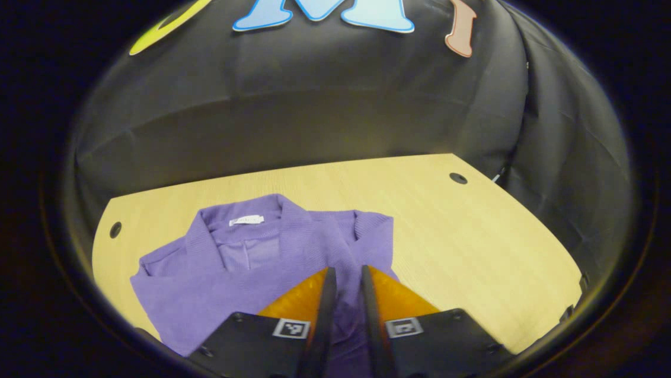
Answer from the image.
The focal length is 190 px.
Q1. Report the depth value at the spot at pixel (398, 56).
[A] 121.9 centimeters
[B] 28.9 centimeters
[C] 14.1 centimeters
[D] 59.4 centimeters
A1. [B] 28.9 centimeters

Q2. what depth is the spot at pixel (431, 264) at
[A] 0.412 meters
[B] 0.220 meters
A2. [B] 0.220 meters

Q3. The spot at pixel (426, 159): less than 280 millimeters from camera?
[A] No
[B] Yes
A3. [A] No

